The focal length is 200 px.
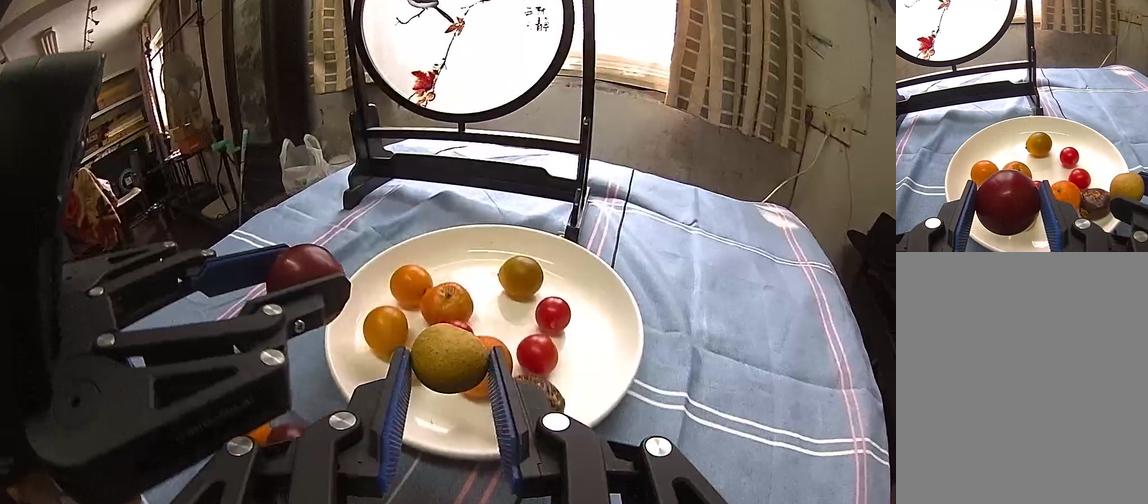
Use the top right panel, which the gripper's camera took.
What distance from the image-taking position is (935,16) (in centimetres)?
32.8

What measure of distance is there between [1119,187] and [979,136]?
0.828 feet

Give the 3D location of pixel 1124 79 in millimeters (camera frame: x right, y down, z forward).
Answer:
(356, -164, 606)

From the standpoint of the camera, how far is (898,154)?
33.1 centimetres

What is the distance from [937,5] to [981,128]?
275 millimetres

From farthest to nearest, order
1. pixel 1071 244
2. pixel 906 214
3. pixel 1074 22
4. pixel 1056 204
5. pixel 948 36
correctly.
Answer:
1. pixel 1074 22
2. pixel 948 36
3. pixel 906 214
4. pixel 1056 204
5. pixel 1071 244

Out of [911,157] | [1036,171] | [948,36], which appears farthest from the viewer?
[948,36]

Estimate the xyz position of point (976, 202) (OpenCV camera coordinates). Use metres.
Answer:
(-0.026, 0.043, 0.104)

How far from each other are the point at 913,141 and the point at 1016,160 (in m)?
0.218

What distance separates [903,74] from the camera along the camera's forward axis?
1041mm

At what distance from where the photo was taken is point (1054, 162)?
1.007 feet

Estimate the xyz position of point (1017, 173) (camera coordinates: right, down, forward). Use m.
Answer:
(-0.002, 0.027, 0.114)

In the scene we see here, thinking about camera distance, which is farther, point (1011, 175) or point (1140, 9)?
point (1140, 9)

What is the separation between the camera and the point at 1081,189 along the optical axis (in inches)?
9.66

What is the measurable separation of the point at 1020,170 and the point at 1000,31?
292mm

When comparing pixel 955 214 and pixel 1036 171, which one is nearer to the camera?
pixel 955 214

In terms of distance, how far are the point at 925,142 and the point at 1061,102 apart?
0.322 meters

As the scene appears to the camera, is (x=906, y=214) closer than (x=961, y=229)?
No

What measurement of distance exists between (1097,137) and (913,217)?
1.009ft

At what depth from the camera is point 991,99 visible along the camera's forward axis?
44.8cm

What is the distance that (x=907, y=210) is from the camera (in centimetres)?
22.5

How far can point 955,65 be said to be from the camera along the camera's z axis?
39.5 centimetres

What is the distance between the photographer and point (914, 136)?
1.225 feet
